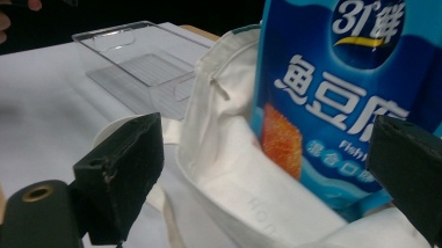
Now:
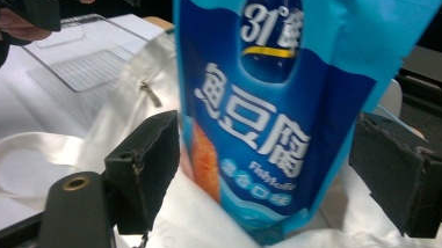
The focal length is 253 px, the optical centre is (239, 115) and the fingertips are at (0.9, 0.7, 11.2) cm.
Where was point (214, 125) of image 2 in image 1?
[299, 110]
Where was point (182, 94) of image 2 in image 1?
[257, 86]
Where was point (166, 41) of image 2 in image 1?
[231, 40]
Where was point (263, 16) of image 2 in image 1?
[359, 10]
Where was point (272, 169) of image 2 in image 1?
[363, 146]
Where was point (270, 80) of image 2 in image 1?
[362, 66]
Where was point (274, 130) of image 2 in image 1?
[364, 111]
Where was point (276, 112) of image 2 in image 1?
[366, 95]
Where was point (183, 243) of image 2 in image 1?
[275, 218]
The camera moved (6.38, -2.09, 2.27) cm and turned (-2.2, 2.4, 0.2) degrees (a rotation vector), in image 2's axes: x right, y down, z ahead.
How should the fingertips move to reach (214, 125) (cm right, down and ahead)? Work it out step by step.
Same point in image 1: (299, 110)
Lens distortion: small
Corrected for the turn = (299, 110) rotated by (2.2, -2.4, -0.2) degrees = (288, 100)
Shift in x = 288 - 214 = 74 px
Pixels from centre = 288 - 239 = 49 px
Depth = (focal length * move right - pixels from centre * move ahead) / shift = (253 * 6.38 - 49 * 2.27) / 74 = (1614.14 - 111.23) / 74 = 1502.91 / 74 = 20.3 cm
Right of the camera = (x - centre x) * depth / focal length = (214 - 239) * 20.3 / 253 = -2.0 cm
Down from the camera = (y - centre y) * depth / focal length = (125 - 115) * 20.3 / 253 = 0.8 cm
From the fingertips = (right, down, depth) - fingertips = (-2.0, 0.8, 20.3) - (0.9, 0.7, 11.2) = (-2.9, 0.1, 9.1) cm
Between the fingers? no
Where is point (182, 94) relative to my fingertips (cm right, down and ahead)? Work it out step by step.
Same point in image 1: (257, 86)
Lens distortion: small
Corrected for the turn = (257, 86) rotated by (2.2, -2.4, -0.2) degrees = (246, 76)
Shift in x = 246 - 182 = 64 px
Pixels from centre = 246 - 239 = 7 px
Depth = (focal length * move right - pixels from centre * move ahead) / shift = (253 * 6.38 - 7 * 2.27) / 64 = (1614.14 - 15.89) / 64 = 1598.25 / 64 = 25.0 cm
Right of the camera = (x - centre x) * depth / focal length = (182 - 239) * 25.0 / 253 = -5.6 cm
Down from the camera = (y - centre y) * depth / focal length = (94 - 115) * 25.0 / 253 = -2.1 cm
From the fingertips = (right, down, depth) - fingertips = (-5.6, -2.1, 25.0) - (0.9, 0.7, 11.2) = (-6.5, -2.8, 13.8) cm
Between the fingers? no
